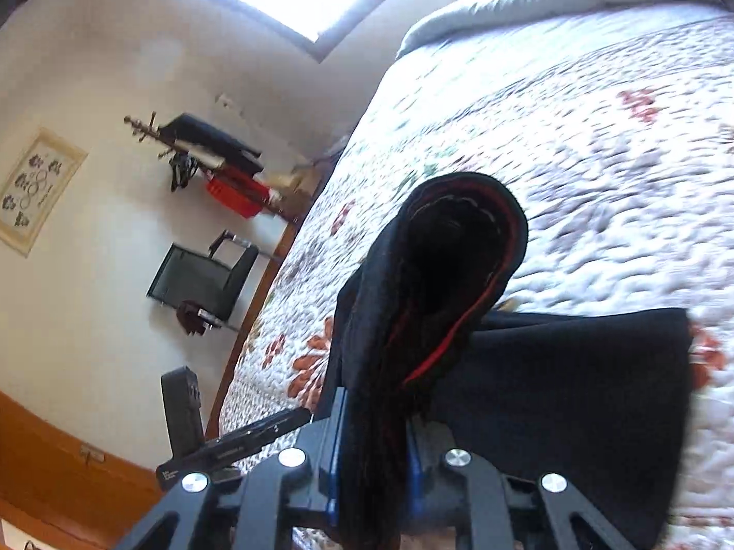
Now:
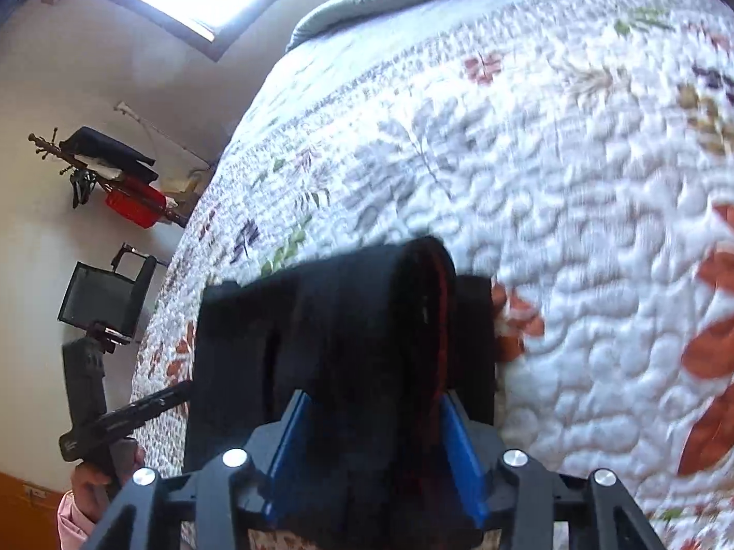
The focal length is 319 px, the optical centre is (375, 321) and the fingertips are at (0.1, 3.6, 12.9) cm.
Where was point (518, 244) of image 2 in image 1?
[705, 289]
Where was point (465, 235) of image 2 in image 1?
[664, 276]
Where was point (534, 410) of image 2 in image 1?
[711, 429]
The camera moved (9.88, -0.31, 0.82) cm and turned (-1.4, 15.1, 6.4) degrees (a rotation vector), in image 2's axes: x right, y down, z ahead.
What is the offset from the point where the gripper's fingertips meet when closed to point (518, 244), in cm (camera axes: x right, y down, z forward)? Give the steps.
In image 1: (705, 289)
Lens distortion: too large to triangulate
Estimated depth ≈ 16.9 cm
Right of the camera ≈ 8.4 cm
Down from the camera ≈ -4.5 cm
From the fingertips = (right, down, depth) - fingertips = (8.4, -4.5, 16.9) - (0.1, 3.6, 12.9) = (8.3, -8.1, 4.0) cm
Between the fingers? no
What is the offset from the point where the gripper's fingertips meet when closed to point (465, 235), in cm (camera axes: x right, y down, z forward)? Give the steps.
In image 1: (664, 276)
Lens distortion: too large to triangulate
Estimated depth ≈ 19.6 cm
Right of the camera ≈ 5.9 cm
Down from the camera ≈ -5.6 cm
From the fingertips = (right, down, depth) - fingertips = (5.9, -5.6, 19.6) - (0.1, 3.6, 12.9) = (5.8, -9.2, 6.7) cm
Between the fingers? no
